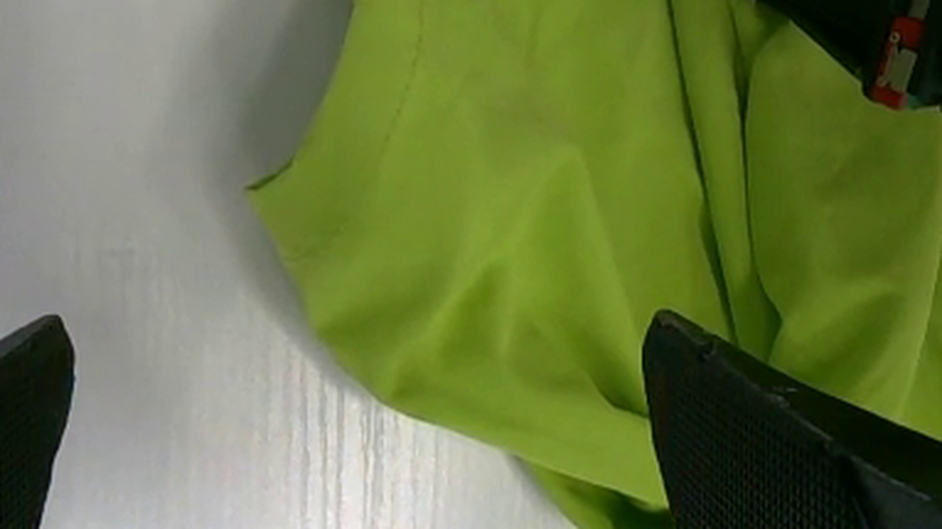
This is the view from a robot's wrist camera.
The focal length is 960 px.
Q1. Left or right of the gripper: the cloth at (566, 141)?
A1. I'm going with right.

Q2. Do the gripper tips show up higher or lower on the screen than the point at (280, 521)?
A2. In the picture, the gripper tips appear higher than the point at (280, 521).

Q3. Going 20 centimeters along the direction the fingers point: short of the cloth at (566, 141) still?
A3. No.

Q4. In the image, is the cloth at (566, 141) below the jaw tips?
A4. No.

